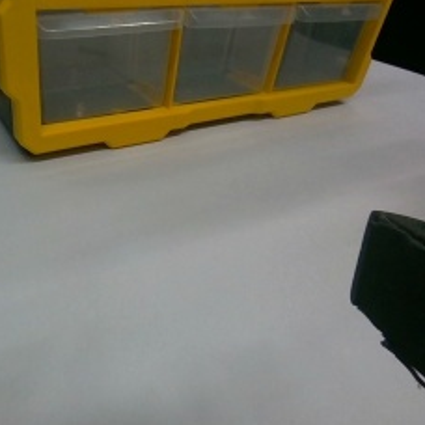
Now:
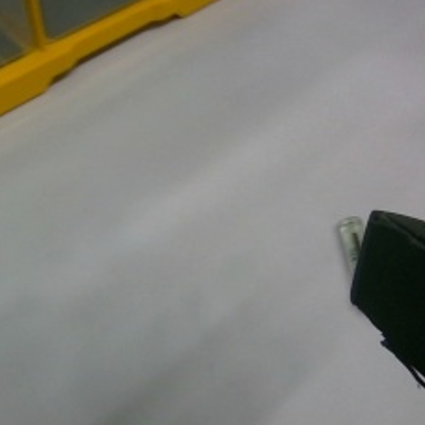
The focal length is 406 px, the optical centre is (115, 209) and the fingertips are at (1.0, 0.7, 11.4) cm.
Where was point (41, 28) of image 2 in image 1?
[172, 92]
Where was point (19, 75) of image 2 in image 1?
[148, 118]
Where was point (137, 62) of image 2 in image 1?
[237, 137]
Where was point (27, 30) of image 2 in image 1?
[160, 92]
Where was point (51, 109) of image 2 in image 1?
[161, 153]
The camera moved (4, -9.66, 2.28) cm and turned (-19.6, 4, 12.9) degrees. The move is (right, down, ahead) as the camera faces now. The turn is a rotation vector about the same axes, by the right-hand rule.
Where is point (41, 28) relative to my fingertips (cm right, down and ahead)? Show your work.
Same point in image 1: (172, 92)
Lens distortion: small
Without the rotation = (172, 92) rotated by (19.6, -4, -12.9) degrees = (101, -89)
Parallax in y = -89 - 28 = -117 px
Pixels from centre = -89 - 209 = -298 px
Depth = (focal length · move down - pixels from centre · move ahead) / parallax = (406 · (-9.66) - (-298) · 2.28) / (-117) = (-3921.96 - (-679.44)) / (-117) = -3242.52 / (-117) = 27.7 cm
Right of the camera = (x - centre x) · depth / focal length = (41 - 115) · 27.7 / 406 = -5.0 cm
Down from the camera = (y - centre y) · depth / focal length = (28 - 209) · 27.7 / 406 = -12.3 cm
From the fingertips = (right, down, depth) - fingertips = (-5.0, -12.3, 27.7) - (1.0, 0.7, 11.4) = (-6.0, -13.0, 16.3) cm
Between the fingers? no
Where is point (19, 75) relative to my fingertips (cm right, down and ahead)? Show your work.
Same point in image 1: (148, 118)
Lens distortion: small
Without the rotation = (148, 118) rotated by (19.6, -4, -12.9) degrees = (81, -48)
Parallax in y = -48 - 75 = -123 px
Pixels from centre = -48 - 209 = -257 px
Depth = (focal length · move down - pixels from centre · move ahead) / parallax = (406 · (-9.66) - (-257) · 2.28) / (-123) = (-3921.96 - (-585.96)) / (-123) = -3336 / (-123) = 27.1 cm
Right of the camera = (x - centre x) · depth / focal length = (19 - 115) · 27.1 / 406 = -6.4 cm
Down from the camera = (y - centre y) · depth / focal length = (75 - 209) · 27.1 / 406 = -8.9 cm
From the fingertips = (right, down, depth) - fingertips = (-6.4, -8.9, 27.1) - (1.0, 0.7, 11.4) = (-7.4, -9.6, 15.7) cm
Between the fingers? no
